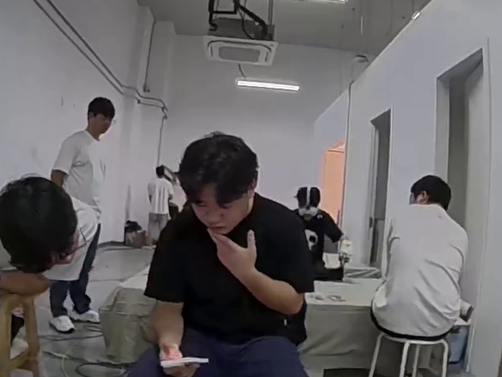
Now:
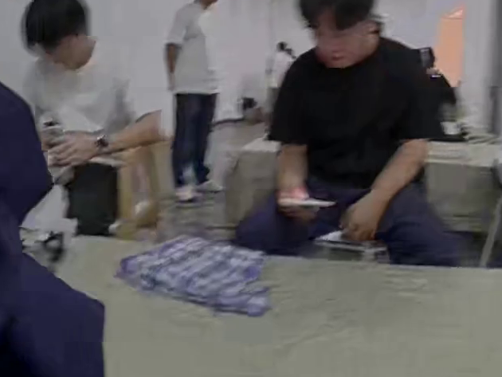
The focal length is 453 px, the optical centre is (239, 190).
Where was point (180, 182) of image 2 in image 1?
[59, 313]
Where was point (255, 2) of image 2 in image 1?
[146, 126]
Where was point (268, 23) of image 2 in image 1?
[157, 147]
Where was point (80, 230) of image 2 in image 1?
out of view
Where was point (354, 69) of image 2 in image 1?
[232, 233]
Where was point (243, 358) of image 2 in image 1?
out of view
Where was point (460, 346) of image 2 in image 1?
out of view
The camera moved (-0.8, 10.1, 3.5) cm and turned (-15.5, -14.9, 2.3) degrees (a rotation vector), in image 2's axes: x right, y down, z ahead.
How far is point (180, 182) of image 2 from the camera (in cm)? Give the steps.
In image 1: (59, 313)
Lens distortion: too large to triangulate
Estimated depth ≈ 345.6 cm
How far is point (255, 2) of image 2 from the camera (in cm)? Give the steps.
In image 1: (146, 126)
Lens distortion: too large to triangulate
Estimated depth ≈ 913.3 cm
